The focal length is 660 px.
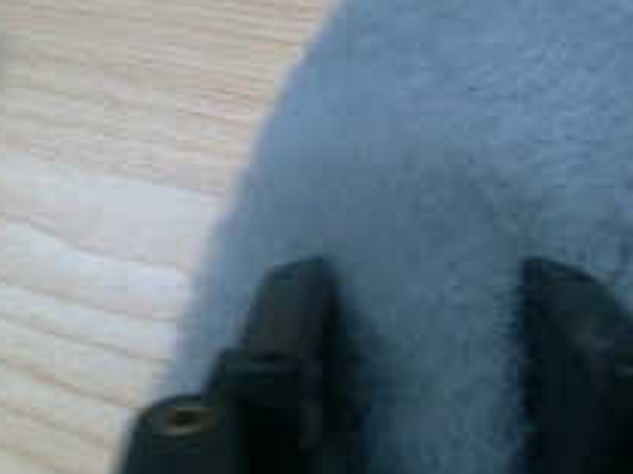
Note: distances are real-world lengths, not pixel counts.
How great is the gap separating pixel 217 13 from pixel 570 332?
13.5 cm

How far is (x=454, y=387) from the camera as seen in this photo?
0.089m

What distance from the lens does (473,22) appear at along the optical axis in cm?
12.3

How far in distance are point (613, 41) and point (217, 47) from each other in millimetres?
96

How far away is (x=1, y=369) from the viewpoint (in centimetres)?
13.2

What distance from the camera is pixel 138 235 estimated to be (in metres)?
0.144

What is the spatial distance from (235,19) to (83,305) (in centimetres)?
8.3

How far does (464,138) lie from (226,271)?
0.045 m

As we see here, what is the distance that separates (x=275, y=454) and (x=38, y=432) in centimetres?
7.5

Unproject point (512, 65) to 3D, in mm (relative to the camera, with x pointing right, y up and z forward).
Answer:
(34, 29, 114)

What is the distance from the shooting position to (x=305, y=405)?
6.7 cm

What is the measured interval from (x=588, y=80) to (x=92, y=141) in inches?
4.30

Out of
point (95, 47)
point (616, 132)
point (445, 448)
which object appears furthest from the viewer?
point (95, 47)

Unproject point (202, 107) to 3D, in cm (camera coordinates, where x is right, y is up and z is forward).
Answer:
(-2.7, 3.0, 16.1)

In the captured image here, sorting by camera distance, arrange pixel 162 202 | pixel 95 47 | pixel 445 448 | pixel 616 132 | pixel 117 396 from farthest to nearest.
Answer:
pixel 95 47 > pixel 162 202 > pixel 117 396 > pixel 616 132 > pixel 445 448

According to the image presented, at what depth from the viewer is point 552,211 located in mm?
99

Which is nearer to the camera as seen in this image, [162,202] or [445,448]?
[445,448]

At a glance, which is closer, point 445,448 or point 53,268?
point 445,448

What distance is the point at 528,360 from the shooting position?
0.290ft

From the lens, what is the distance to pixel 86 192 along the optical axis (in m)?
0.152

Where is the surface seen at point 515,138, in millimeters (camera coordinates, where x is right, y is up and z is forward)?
(32, 16, 105)

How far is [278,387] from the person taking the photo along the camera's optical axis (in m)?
0.066

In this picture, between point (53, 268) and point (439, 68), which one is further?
point (53, 268)
